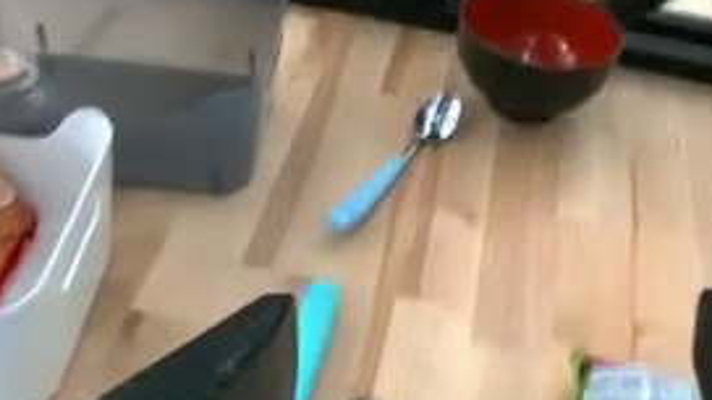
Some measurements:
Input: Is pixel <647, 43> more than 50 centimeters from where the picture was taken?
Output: Yes.
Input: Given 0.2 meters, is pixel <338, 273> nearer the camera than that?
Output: No.
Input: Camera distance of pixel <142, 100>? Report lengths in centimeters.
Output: 50.4 centimeters.
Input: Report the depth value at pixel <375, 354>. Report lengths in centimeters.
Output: 43.8 centimeters.
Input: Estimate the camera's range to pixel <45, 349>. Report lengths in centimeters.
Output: 38.2 centimeters.
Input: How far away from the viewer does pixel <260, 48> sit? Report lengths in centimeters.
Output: 57.5 centimeters.
